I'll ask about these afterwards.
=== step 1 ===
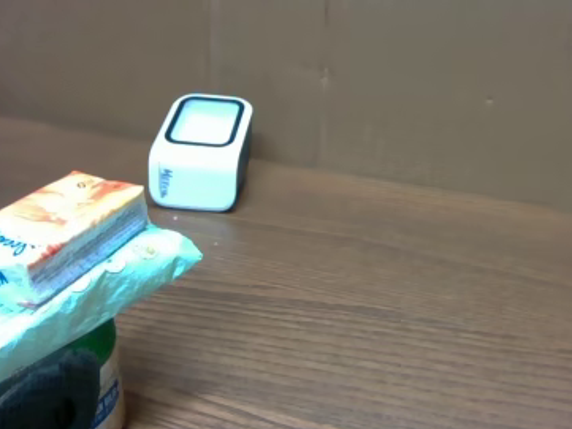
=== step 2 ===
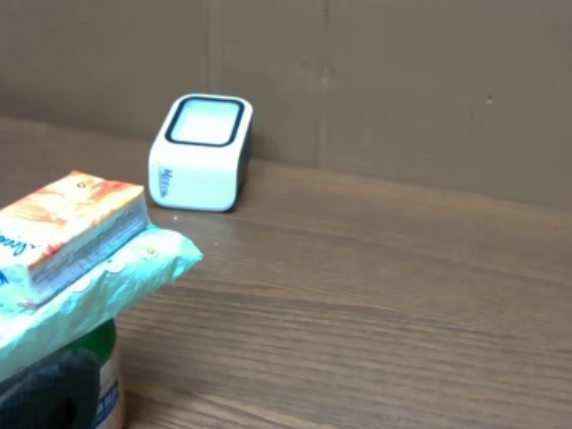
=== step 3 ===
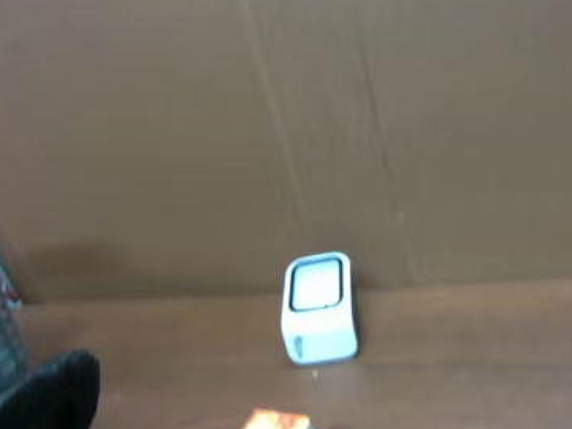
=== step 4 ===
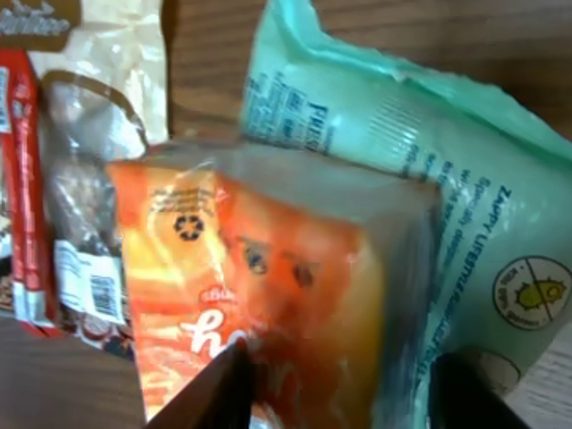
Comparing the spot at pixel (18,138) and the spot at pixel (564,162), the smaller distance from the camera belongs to the spot at pixel (564,162).
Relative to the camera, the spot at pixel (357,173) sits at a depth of 0.085 m.
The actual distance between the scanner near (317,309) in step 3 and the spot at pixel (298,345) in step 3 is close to 0.049 m.
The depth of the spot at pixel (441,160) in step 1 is 0.589 m.
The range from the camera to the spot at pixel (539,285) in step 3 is 0.645 m.
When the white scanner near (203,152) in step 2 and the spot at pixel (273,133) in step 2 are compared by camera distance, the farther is the spot at pixel (273,133) in step 2.
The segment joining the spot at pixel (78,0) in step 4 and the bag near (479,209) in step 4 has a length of 0.231 m.
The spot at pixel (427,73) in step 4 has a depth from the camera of 0.082 m.
